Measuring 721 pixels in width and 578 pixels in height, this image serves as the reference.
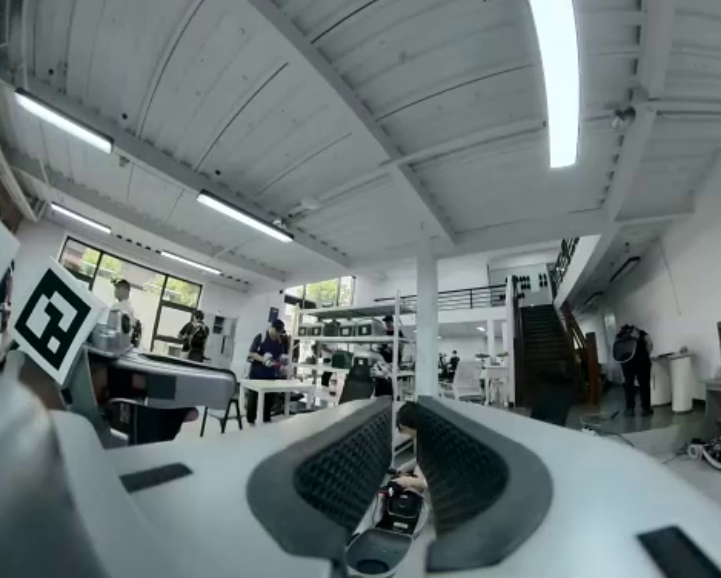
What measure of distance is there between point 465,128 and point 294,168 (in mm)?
1655

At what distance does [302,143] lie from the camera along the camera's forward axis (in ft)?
6.259

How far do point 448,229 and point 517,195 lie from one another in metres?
0.936

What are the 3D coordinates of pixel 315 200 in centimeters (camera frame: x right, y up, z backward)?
(-46.9, 89.0, -230.7)

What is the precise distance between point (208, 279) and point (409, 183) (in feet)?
18.620

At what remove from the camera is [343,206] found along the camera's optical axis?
9.124ft

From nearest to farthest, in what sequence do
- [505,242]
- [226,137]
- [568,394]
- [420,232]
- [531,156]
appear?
1. [568,394]
2. [531,156]
3. [226,137]
4. [505,242]
5. [420,232]

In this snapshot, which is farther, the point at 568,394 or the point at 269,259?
the point at 269,259

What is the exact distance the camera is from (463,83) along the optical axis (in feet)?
3.766

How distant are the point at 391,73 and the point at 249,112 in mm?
1172

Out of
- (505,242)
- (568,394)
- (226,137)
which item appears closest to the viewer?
(568,394)

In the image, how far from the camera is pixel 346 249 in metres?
3.951

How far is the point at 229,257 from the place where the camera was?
14.665 feet

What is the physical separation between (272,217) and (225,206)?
86.4cm

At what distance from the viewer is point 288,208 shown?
115.76 inches

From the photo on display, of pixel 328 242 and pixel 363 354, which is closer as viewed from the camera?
pixel 363 354

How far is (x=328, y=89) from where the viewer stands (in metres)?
1.228

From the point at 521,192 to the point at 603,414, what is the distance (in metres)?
3.222

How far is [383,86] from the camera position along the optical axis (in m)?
1.310

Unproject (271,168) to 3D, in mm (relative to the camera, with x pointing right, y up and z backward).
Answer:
(-954, 1227, -2245)

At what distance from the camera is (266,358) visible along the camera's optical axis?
332.4 centimetres

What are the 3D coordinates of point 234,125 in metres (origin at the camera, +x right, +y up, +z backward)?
(-1.158, 1.401, -1.730)
